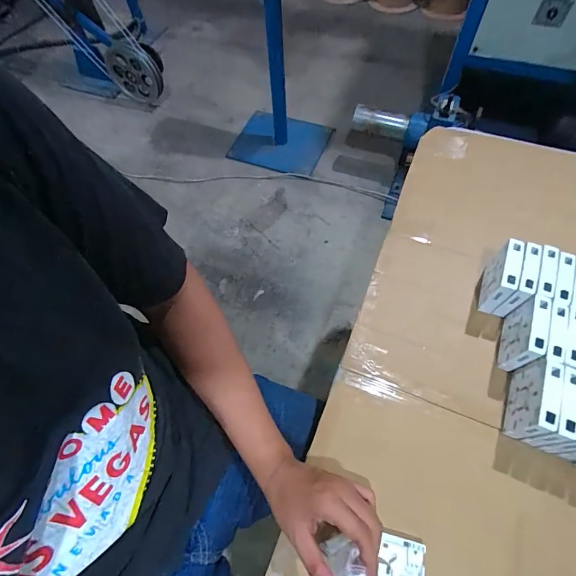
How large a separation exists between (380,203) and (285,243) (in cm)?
47.5

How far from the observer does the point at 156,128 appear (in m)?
2.01

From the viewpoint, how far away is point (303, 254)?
60.21 inches

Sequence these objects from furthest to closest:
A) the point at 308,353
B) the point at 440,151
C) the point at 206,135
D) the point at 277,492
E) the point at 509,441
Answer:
the point at 206,135 → the point at 308,353 → the point at 440,151 → the point at 509,441 → the point at 277,492

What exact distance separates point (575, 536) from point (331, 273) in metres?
1.10

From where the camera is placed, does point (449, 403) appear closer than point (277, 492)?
No

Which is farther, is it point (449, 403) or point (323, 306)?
point (323, 306)

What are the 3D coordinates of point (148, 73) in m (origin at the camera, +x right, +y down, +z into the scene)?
(-0.721, -1.109, 1.863)

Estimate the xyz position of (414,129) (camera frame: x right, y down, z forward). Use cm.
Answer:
(52.4, -65.6, 149.2)

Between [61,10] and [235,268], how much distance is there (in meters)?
1.59

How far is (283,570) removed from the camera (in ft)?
1.40

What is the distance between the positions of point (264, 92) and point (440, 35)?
3.934ft

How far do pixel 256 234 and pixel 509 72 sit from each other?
1.14 m

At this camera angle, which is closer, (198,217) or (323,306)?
(323,306)

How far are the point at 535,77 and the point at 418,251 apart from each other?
46.18 inches

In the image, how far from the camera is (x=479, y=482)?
46.9 centimetres

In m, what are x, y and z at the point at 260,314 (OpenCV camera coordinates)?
(-0.111, 0.106, 1.436)

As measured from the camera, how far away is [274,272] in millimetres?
1501

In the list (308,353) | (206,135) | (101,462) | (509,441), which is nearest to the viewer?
(101,462)

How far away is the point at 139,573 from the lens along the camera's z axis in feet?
1.16

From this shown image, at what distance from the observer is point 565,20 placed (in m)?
1.16

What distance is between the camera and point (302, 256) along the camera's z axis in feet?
4.99

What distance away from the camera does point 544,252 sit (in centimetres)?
51.9
